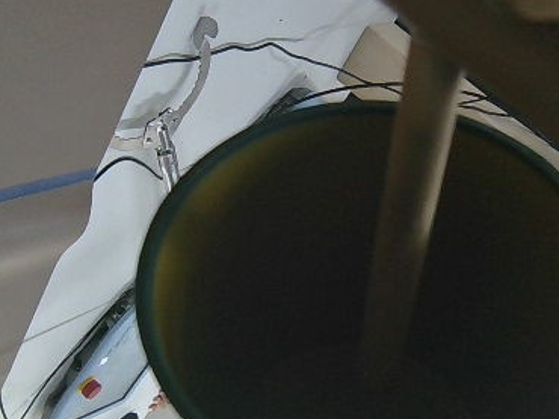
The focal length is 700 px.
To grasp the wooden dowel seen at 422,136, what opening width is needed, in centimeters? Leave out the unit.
1.0
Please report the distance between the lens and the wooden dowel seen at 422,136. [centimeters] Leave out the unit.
12.3
